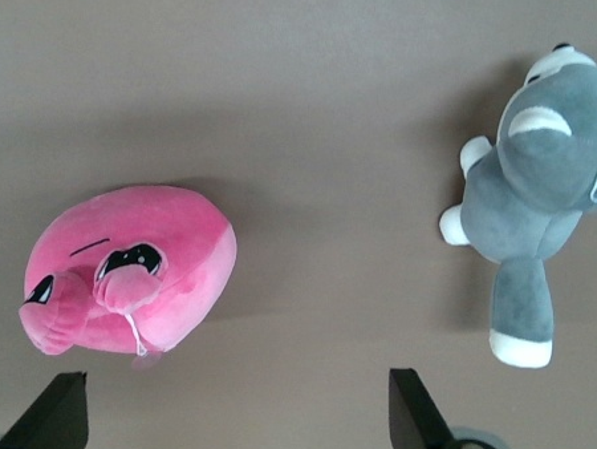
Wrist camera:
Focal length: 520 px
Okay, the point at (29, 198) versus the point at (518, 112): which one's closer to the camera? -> The point at (518, 112)
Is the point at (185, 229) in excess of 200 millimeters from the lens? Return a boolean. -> True
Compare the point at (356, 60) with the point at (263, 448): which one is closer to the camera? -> The point at (356, 60)
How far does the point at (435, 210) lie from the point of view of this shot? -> 536 millimeters
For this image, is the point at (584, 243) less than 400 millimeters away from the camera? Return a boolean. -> False
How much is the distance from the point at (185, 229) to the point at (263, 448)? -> 325 millimeters
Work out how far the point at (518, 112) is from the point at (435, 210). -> 166 millimeters
